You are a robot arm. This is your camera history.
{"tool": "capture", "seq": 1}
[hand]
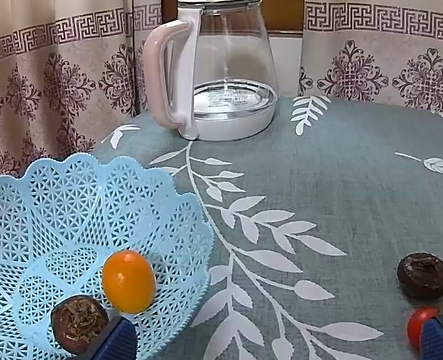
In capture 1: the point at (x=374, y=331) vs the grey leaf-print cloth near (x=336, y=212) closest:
The point at (x=374, y=331).
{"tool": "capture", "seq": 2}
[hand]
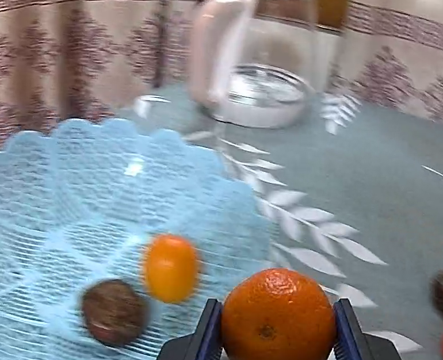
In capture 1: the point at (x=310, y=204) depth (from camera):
13 inches.
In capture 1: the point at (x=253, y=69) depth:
19 inches.
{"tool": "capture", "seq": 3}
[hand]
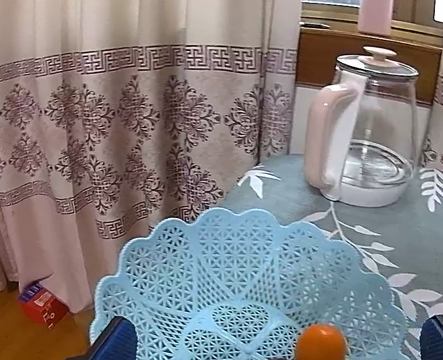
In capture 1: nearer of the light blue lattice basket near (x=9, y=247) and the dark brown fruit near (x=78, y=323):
The dark brown fruit.
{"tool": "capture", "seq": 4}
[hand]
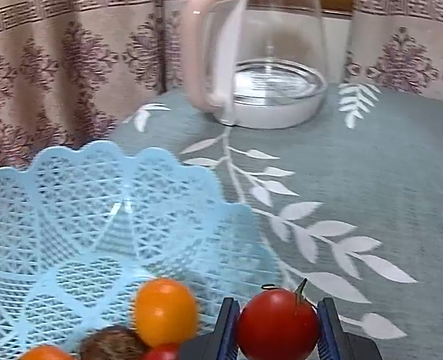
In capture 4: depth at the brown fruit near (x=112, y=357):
6 inches.
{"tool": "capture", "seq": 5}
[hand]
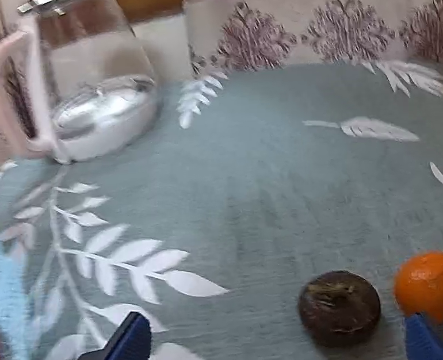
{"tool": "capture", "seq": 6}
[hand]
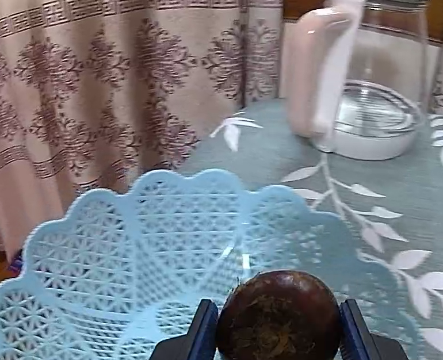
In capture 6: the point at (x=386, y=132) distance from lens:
14 inches.
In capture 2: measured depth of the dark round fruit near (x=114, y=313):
7 inches.
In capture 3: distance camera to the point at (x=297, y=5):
23 inches.
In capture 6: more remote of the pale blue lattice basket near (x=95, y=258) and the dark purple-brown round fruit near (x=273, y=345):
The pale blue lattice basket.
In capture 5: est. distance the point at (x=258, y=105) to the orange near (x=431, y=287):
12 inches.
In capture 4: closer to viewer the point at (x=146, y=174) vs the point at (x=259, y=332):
The point at (x=259, y=332).
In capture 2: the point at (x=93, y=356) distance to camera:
7 inches.
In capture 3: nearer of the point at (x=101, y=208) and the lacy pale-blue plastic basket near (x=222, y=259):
The lacy pale-blue plastic basket near (x=222, y=259).
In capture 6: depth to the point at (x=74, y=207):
8 inches.
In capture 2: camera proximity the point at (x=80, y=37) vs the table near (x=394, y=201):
The table near (x=394, y=201).
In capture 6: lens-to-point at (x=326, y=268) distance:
8 inches.
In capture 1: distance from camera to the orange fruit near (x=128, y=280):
9 inches.
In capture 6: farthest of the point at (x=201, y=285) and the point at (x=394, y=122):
The point at (x=394, y=122).
